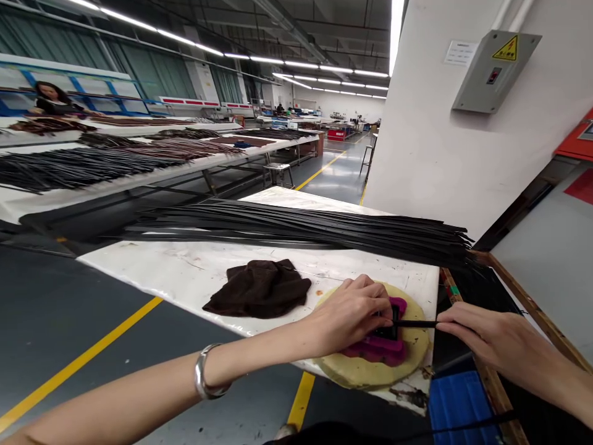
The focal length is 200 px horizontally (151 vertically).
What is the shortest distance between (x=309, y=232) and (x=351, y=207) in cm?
26.5

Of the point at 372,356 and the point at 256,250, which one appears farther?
the point at 256,250

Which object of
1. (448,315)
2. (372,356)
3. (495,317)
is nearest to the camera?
(495,317)

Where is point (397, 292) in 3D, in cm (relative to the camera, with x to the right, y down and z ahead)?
(18.4, 17.6, 33.6)

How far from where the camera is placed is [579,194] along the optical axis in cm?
60.6

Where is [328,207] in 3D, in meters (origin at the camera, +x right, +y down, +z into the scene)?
(0.120, -0.079, 0.764)

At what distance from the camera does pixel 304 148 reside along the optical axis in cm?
476.3

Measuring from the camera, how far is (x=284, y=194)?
854 mm

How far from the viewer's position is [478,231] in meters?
0.995

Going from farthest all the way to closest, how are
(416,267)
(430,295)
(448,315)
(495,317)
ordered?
(416,267) → (430,295) → (448,315) → (495,317)

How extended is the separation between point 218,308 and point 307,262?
19.3cm

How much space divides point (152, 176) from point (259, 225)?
173.0 cm

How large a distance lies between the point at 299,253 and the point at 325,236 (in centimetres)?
9.3

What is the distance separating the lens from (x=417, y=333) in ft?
0.894

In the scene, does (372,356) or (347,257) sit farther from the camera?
(347,257)

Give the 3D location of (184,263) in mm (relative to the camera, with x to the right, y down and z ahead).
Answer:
(-236, 120, 541)

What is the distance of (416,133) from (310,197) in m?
0.602

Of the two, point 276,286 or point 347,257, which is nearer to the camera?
point 276,286

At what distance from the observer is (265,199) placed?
2.664 feet

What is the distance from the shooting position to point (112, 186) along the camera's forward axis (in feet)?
5.828

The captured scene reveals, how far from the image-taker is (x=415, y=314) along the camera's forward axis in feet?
0.981

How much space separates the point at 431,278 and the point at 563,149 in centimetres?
97.9

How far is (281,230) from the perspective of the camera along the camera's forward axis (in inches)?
23.47
